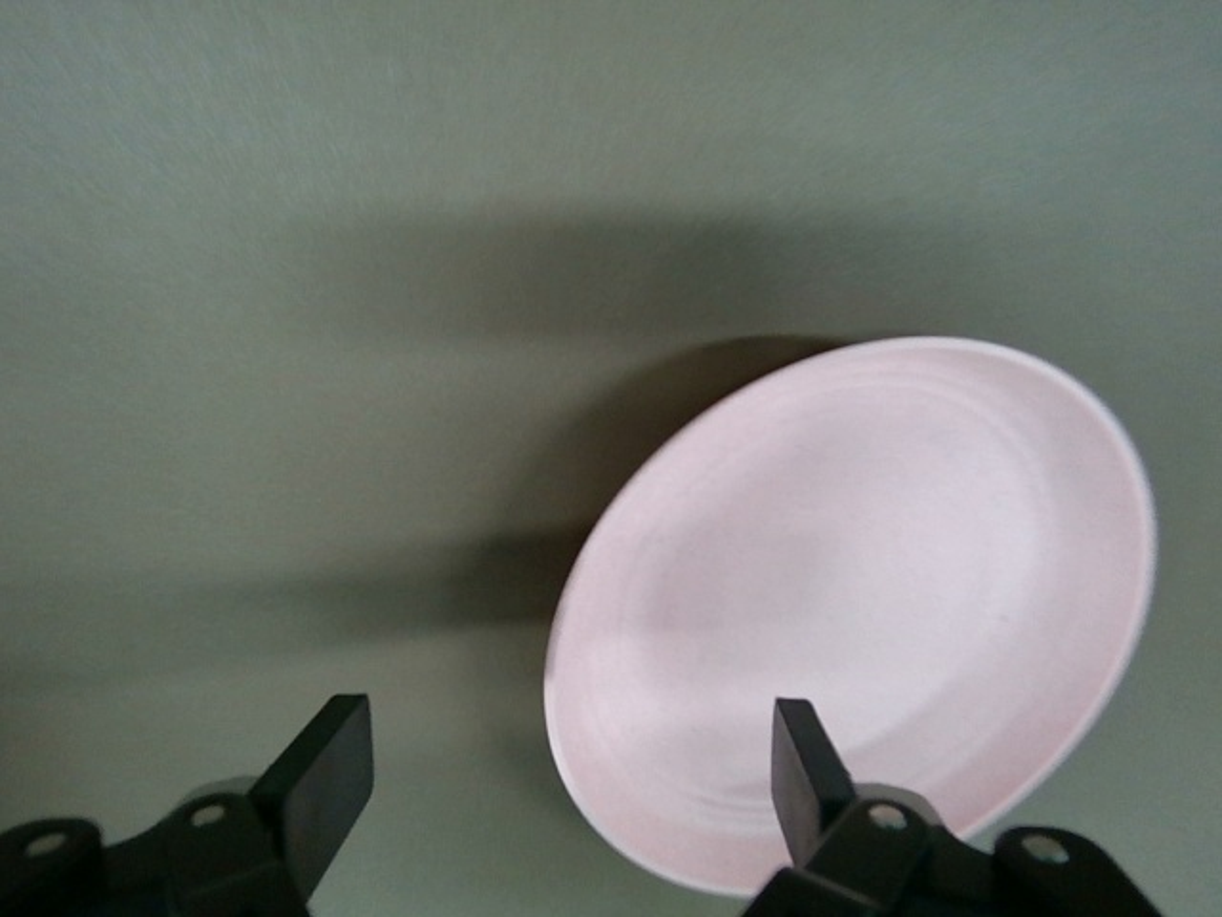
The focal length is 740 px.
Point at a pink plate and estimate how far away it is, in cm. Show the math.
Pixel: (898, 535)
Opposite edges: (545, 687), (1154, 525)
Span in pixels = √((1154 - 545)² + (687 - 525)²) = 630 px
Physical span ≈ 19.7 cm
Distance from the camera = focal length · physical span / span in pixels = 740 · 19.7 / 630 = 23.1 cm
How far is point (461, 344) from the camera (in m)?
0.206
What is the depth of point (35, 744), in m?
0.219
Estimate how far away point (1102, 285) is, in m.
0.240
